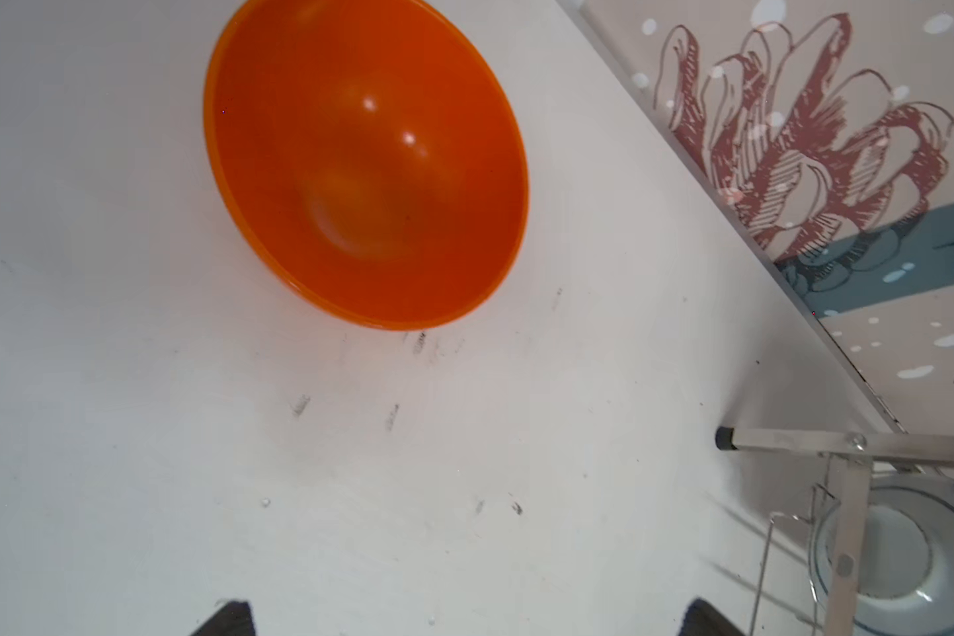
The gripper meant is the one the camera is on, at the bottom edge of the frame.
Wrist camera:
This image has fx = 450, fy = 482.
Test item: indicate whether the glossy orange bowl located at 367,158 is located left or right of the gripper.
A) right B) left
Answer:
B)
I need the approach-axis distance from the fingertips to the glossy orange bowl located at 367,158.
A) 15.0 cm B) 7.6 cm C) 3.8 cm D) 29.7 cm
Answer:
A)
